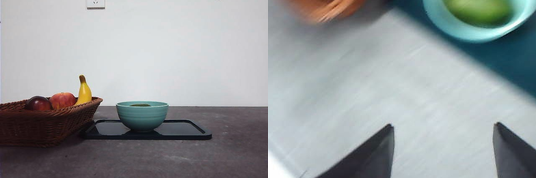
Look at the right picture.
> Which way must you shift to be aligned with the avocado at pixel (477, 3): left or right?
right
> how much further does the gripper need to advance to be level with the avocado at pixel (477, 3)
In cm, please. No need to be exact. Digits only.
24
